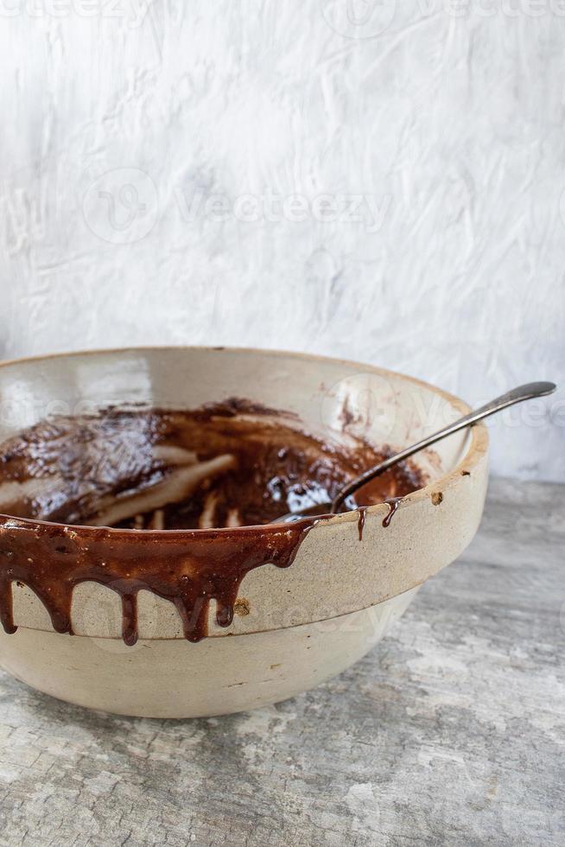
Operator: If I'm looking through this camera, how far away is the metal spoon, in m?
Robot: 0.597 meters
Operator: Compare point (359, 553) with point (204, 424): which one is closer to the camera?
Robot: Point (359, 553)
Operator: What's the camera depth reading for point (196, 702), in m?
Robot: 0.512 meters
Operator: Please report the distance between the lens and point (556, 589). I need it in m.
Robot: 0.669 meters
